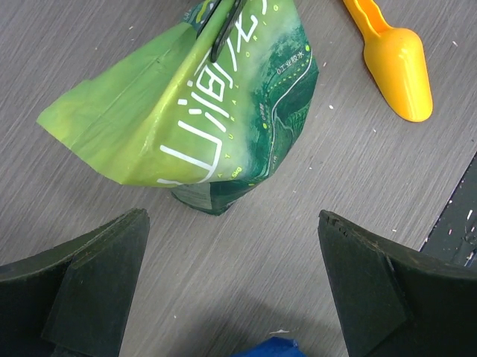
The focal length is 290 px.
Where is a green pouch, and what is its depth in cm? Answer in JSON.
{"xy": [184, 123], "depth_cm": 17.3}
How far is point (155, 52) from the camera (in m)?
0.205
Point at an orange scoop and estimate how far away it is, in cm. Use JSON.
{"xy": [395, 59], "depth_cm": 33.2}
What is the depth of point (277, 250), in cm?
35.1
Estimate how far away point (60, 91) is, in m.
0.340
